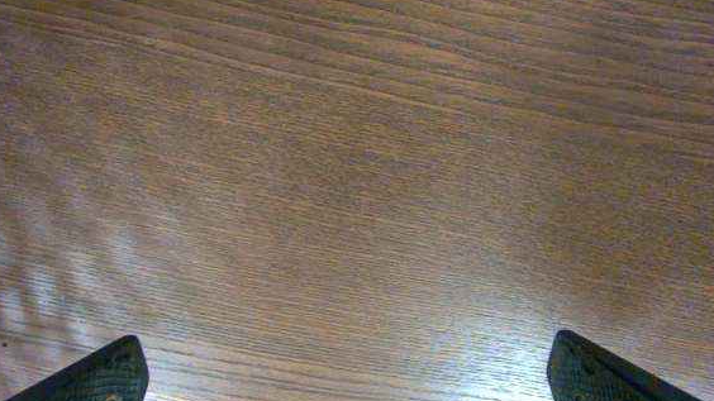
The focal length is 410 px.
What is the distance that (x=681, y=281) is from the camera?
0.18 metres

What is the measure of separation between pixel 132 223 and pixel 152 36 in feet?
0.29

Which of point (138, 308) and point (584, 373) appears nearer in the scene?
point (584, 373)

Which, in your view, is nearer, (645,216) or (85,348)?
(645,216)

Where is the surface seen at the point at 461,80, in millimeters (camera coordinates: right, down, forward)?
(43, -50, 172)

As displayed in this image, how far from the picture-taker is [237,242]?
0.645 ft

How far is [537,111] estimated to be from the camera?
0.17 metres

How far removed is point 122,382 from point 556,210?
0.17 m

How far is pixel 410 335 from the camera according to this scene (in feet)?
0.66

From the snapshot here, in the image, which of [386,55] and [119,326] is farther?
[119,326]

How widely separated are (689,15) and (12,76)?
0.947 ft

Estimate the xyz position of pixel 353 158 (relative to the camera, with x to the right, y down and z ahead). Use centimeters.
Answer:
(-0.1, -1.8, 18.3)

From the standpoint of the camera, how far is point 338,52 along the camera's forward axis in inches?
6.83

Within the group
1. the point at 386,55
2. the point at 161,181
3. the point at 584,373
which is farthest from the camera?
the point at 161,181

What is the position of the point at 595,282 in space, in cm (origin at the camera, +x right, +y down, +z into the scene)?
(10.9, 3.8, 18.7)

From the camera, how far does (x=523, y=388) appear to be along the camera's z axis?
203mm

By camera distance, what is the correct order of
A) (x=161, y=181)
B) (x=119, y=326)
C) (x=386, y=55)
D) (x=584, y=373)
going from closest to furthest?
(x=584, y=373) < (x=386, y=55) < (x=161, y=181) < (x=119, y=326)

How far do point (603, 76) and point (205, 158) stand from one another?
173 millimetres

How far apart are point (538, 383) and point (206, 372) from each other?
17.1 centimetres

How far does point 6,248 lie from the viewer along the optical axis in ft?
0.68

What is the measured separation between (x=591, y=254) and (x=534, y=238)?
0.088ft

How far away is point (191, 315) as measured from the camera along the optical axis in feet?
0.68

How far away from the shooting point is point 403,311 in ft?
0.65
